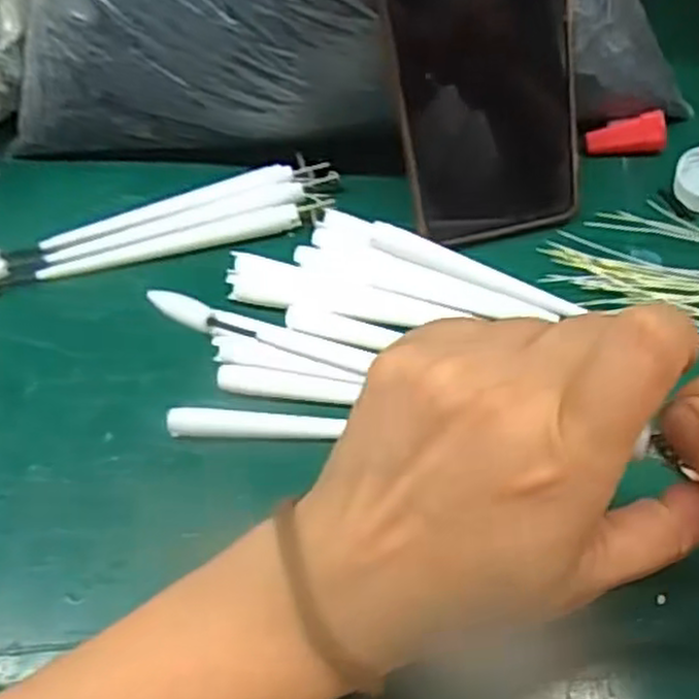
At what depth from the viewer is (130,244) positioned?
39.3 cm

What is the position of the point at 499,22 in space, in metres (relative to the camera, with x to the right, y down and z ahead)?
(0.097, -0.196, 0.487)

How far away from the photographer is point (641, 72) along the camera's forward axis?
372 millimetres

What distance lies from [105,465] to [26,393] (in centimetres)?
5.2

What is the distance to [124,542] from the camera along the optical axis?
311 mm

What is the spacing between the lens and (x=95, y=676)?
0.199 metres

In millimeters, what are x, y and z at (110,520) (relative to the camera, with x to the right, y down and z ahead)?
(-91, 71, 317)

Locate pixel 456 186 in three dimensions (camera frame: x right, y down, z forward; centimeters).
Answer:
(11.2, -15.6, 76.8)

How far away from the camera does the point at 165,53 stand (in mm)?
375

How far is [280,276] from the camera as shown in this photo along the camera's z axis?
36.5 centimetres

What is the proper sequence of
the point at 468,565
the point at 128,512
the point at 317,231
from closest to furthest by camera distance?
1. the point at 468,565
2. the point at 128,512
3. the point at 317,231

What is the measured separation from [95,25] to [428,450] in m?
0.284

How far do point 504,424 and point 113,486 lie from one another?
20.6cm

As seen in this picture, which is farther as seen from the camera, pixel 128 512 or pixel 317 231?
pixel 317 231

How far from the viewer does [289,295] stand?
1.173 feet

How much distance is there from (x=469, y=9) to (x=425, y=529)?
15.47 inches

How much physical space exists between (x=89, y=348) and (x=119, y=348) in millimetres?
13

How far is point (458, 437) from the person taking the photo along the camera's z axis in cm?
17.5

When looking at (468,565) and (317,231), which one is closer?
(468,565)

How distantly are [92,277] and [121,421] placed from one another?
0.259 feet

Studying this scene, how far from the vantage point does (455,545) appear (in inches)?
6.95

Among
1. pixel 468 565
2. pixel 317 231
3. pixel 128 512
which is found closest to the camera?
pixel 468 565
